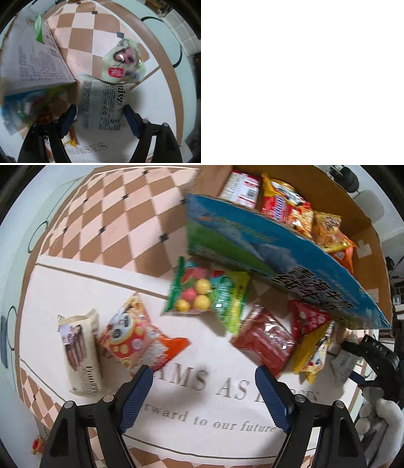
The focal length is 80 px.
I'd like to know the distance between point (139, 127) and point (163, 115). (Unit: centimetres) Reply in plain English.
Just about 11.5 centimeters.
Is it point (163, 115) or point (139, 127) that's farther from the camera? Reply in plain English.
That's point (163, 115).
